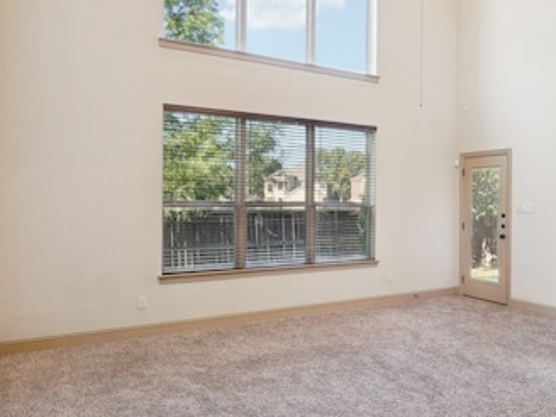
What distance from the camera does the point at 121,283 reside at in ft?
15.8

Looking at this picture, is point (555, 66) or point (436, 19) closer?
point (555, 66)

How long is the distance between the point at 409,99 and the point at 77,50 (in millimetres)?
3844

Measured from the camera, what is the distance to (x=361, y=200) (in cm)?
596

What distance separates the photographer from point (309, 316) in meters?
5.48

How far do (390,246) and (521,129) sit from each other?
2238 millimetres

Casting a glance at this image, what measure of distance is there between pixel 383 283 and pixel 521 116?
2768mm

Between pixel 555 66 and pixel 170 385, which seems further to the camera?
pixel 555 66

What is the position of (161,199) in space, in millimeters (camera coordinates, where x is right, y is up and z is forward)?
(-1094, 98, 4952)

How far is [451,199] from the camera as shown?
21.0 feet

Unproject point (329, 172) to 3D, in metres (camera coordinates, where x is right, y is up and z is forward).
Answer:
(0.68, 0.46, 5.80)

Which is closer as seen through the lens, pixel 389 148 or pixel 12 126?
pixel 12 126

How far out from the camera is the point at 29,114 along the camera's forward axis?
4.51 m

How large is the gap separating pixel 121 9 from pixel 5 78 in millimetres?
1178

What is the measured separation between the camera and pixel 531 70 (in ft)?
17.4

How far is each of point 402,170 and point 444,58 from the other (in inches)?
70.4

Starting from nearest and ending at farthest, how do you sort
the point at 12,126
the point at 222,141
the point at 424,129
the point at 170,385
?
the point at 170,385 < the point at 12,126 < the point at 222,141 < the point at 424,129

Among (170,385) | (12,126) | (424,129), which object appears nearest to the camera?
(170,385)

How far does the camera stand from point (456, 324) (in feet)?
16.0

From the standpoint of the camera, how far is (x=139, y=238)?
487cm

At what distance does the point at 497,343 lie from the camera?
420 cm

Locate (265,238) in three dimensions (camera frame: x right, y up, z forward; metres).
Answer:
(-0.10, -0.33, 5.48)

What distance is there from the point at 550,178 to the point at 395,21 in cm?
285
